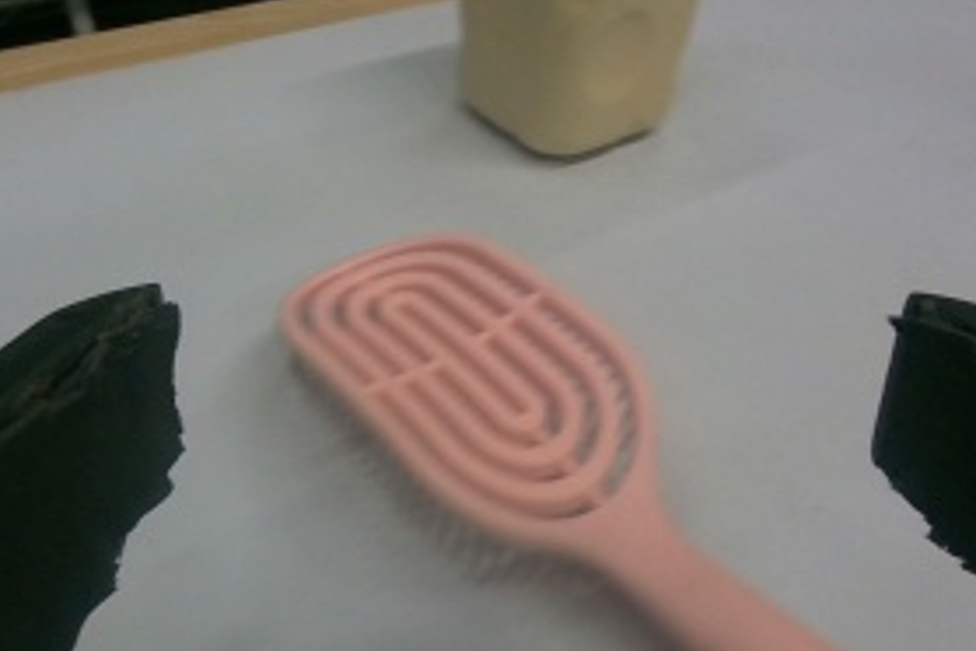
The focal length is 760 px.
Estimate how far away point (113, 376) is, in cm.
7.7
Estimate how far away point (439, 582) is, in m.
0.19
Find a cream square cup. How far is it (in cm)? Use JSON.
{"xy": [585, 8], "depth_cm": 28.8}
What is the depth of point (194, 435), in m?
0.23
